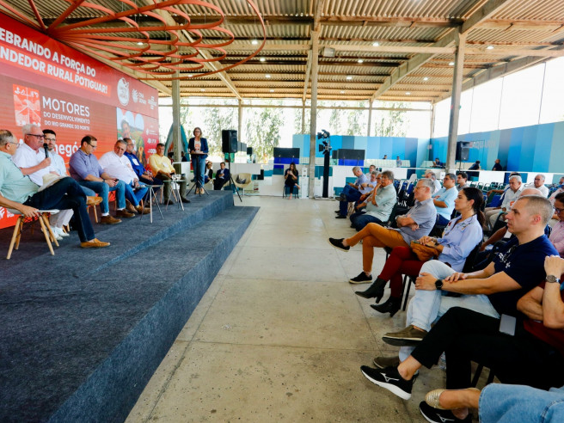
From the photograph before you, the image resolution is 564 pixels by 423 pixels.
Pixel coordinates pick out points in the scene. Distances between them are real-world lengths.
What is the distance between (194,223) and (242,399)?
3.52 metres

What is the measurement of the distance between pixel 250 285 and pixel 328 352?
50.8 inches

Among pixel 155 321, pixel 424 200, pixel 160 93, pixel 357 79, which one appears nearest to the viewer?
pixel 155 321

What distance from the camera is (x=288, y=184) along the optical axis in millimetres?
10838

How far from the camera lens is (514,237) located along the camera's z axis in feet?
6.29

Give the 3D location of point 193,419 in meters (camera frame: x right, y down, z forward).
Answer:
(-0.42, 0.99, 1.55)

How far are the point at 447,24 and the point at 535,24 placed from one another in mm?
2194

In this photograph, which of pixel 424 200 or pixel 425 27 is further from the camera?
pixel 425 27

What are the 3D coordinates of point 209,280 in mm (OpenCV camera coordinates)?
(-726, 691, 3263)

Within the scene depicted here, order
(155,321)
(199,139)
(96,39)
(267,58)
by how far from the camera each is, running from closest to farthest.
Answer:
(155,321) → (96,39) → (199,139) → (267,58)

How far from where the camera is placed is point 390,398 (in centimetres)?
177

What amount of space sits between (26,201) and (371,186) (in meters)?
5.60

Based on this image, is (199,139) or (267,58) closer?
(199,139)

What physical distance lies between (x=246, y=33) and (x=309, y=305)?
8834 millimetres

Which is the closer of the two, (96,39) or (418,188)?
(418,188)

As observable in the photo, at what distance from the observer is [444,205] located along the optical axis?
15.1ft

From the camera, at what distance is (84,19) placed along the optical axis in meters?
8.24

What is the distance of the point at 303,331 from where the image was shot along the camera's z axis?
7.92 feet

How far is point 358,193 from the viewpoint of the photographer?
7097mm

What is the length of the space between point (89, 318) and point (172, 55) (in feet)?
12.2

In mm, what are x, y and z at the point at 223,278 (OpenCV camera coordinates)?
(-614, 712, 3453)

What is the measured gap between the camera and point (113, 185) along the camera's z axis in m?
4.30

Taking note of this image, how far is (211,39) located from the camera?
987 cm
